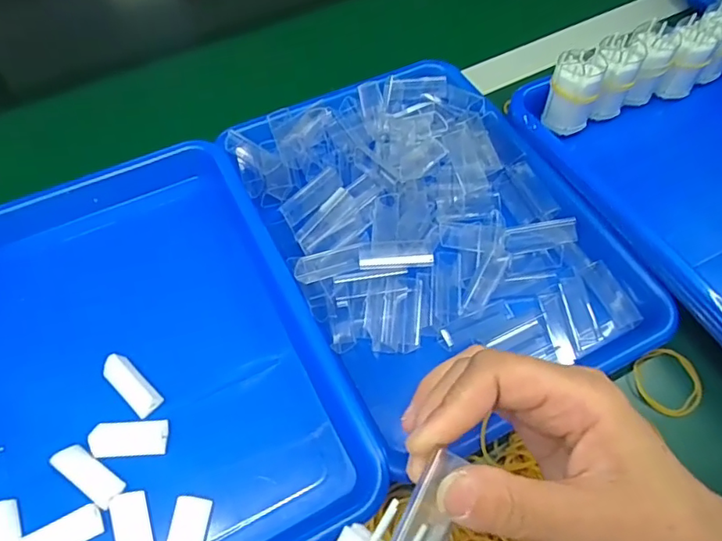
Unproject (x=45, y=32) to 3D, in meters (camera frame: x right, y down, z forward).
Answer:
(-1.203, -0.908, 2.017)

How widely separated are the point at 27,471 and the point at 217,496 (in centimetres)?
12.8

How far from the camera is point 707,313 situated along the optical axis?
0.368m

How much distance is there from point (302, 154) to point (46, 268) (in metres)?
0.224

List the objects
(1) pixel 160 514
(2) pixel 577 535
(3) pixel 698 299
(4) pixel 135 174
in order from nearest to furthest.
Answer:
1. (2) pixel 577 535
2. (1) pixel 160 514
3. (3) pixel 698 299
4. (4) pixel 135 174

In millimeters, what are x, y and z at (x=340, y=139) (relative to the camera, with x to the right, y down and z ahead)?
(-18, -115, 465)

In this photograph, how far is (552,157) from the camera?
445 millimetres

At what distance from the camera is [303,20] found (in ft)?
3.837

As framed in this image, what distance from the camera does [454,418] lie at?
191 millimetres

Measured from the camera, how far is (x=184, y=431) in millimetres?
351

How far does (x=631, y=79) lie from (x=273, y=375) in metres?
0.390

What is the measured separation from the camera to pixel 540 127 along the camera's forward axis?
0.452 m

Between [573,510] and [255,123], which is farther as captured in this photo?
[255,123]

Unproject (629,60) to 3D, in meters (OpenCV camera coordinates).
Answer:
(0.226, -0.177, 0.446)

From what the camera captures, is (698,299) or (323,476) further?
(698,299)

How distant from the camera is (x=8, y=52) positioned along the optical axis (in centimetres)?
199.2

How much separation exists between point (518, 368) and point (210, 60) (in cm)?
115.0

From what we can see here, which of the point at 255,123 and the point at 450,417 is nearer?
the point at 450,417

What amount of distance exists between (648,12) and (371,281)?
0.513m

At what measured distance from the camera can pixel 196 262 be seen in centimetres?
43.4

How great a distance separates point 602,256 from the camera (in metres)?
0.408

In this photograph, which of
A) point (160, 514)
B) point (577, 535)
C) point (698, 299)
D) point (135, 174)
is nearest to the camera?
point (577, 535)

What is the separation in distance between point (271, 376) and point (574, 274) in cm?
23.9
